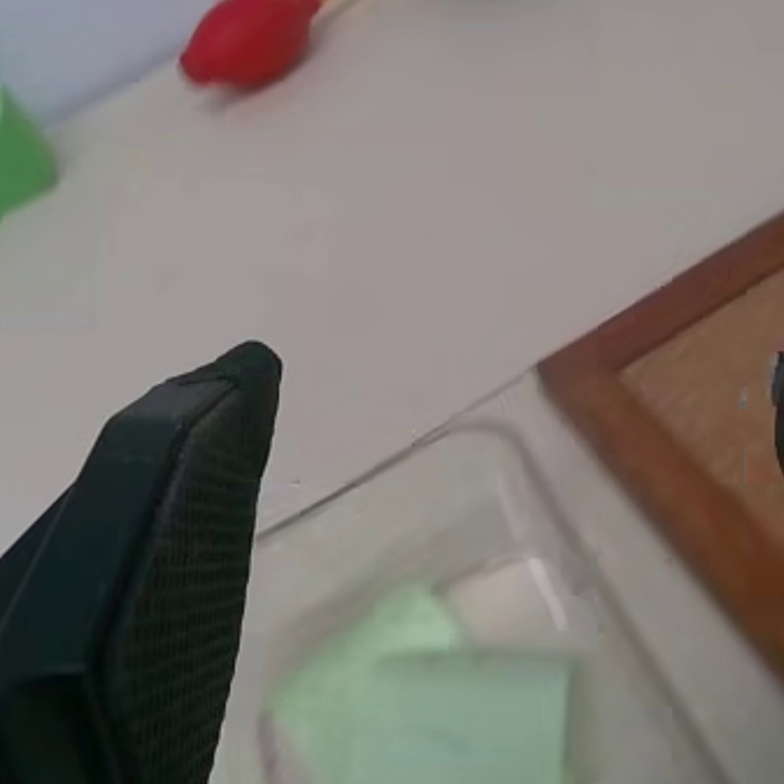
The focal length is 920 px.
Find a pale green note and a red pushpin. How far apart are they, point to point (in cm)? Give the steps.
Pale green note: pixel (317, 706), depth ≈ 23.0 cm
Red pushpin: pixel (250, 40), depth ≈ 47.2 cm
Difference across the image ≈ 24.7 cm
Depth difference = 47.2 - 23.0 = 24.2 cm
Distance = √(difference across the image² + depth difference²) = √(24.7² + 24.2²) = 34.6 cm
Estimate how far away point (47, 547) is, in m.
0.066
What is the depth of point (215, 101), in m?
0.502
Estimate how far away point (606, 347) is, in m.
0.276
